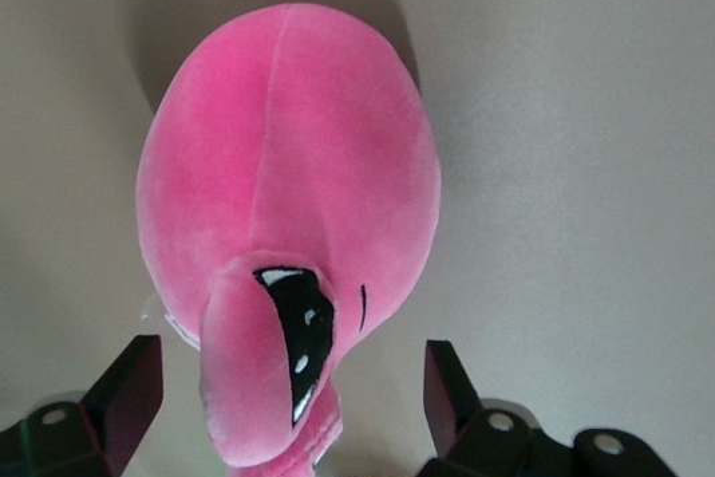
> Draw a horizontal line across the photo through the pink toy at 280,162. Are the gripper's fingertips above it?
no
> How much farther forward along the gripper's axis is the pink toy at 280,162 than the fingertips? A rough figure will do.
2 centimeters
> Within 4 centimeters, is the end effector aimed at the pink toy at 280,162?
no
